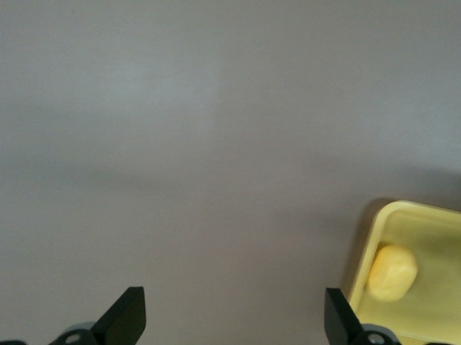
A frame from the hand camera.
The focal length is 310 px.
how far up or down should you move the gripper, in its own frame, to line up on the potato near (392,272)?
3.2 inches down
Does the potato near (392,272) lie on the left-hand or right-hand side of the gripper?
Right
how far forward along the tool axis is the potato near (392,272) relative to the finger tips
11.0 inches
